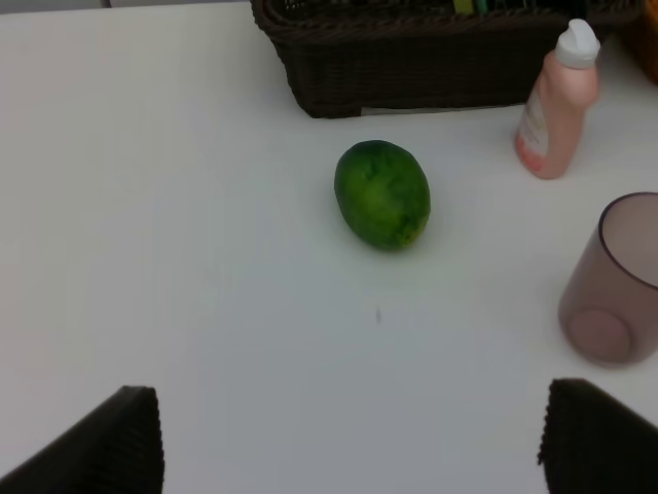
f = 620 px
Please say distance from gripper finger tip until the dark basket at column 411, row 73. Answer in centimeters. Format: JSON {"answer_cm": 41.2}
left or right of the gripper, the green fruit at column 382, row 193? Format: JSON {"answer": "right"}
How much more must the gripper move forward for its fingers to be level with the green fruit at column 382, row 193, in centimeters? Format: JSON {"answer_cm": 30.0}
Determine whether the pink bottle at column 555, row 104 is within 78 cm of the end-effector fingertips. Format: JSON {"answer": true}
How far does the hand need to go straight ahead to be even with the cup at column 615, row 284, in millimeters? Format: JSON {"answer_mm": 199}
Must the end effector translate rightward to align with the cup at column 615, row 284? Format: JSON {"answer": true}
